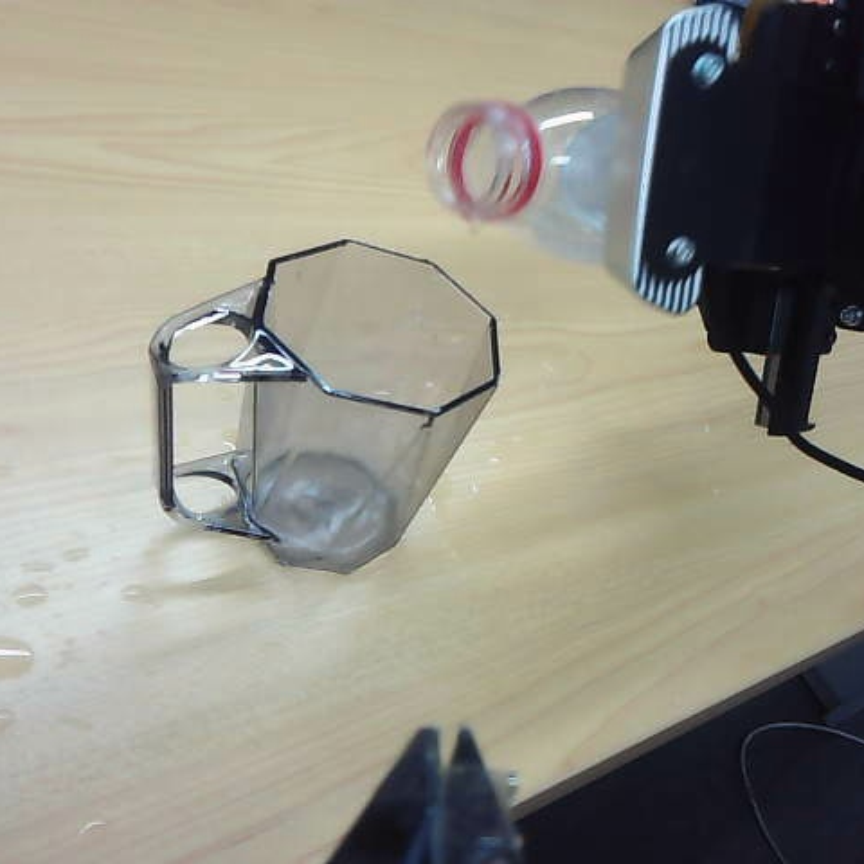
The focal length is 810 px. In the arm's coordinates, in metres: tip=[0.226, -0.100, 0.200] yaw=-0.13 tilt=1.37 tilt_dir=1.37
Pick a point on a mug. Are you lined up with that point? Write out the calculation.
Mug: at (368, 368)
Going straight down, the gripper lands: below the image
Offset right in the image ≈ -0.020 m
Offset up in the image ≈ 0.206 m
Image right, in the arm's axes = (cos(yaw), sin(yaw)) = (cos(-0.13), sin(-0.13)) = (0.992, -0.130)
Image up, in the arm's axes = (-sin(yaw), cos(yaw)) = (0.130, 0.992)
Move = offset right × image right + offset up × image up = -0.020 × (0.992, -0.130) + 0.206 × (0.130, 0.992) = (0.007, 0.207) m
New position = tip + move = (0.226, -0.100) + (0.007, 0.207) = (0.233, 0.107) m
Length of the move = √(0.007² + 0.207²) = 0.207 m
Lined up (within 0.02 m)? 0.207 ≥ 0.02, so no
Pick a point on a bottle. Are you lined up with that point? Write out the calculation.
Bottle: at (528, 166)
Going straight down, the gripper lands: below the image
Offset right in the image ≈ 0.012 m
Offset up in the image ≈ 0.198 m
Image right, in the arm's axes = (cos(yaw), sin(yaw)) = (cos(-0.13), sin(-0.13)) = (0.992, -0.130)
Image up, in the arm's axes = (-sin(yaw), cos(yaw)) = (0.130, 0.992)
Move = offset right × image right + offset up × image up = 0.012 × (0.992, -0.130) + 0.198 × (0.130, 0.992) = (0.038, 0.195) m
New position = tip + move = (0.226, -0.100) + (0.038, 0.195) = (0.264, 0.095) m
Length of the move = √(0.038² + 0.195²) = 0.199 m
Lined up (within 0.02 m)? 0.199 ≥ 0.02, so no
